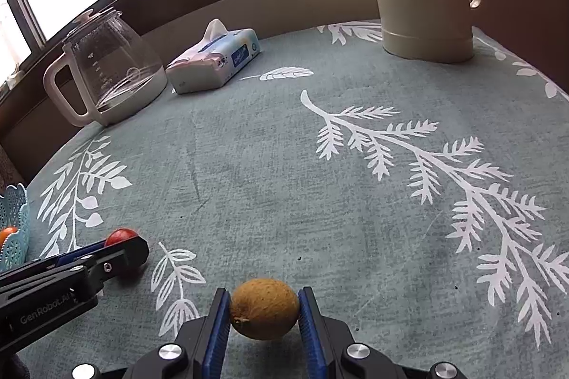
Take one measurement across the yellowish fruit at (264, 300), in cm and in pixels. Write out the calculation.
Real size ≈ 2.5 cm
Edge pixels: (264, 277), (264, 340)
Size in pixels = 340 − 277 = 63 px
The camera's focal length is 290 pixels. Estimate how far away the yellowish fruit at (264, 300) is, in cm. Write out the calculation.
Distance from the camera = focal length × real size / size in pixels = 290 × 2.5 / 63 = 11.5 cm
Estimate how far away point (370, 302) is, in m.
0.126
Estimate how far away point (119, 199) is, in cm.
25.9
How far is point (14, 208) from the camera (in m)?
0.295
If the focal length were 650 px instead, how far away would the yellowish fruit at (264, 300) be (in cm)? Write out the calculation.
Distance from the camera = focal length × real size / size in pixels = 650 × 2.5 / 63 = 25.8 cm
